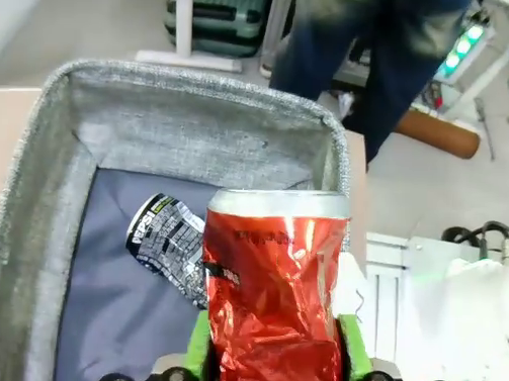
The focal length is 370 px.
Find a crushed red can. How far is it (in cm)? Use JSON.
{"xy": [273, 243], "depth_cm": 10.7}
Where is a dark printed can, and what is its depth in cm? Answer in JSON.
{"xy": [165, 232], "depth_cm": 26.4}
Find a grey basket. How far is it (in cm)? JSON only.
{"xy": [187, 124], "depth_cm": 29.2}
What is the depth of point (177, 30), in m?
1.20
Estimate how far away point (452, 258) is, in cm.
47.5
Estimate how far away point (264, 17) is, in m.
1.25
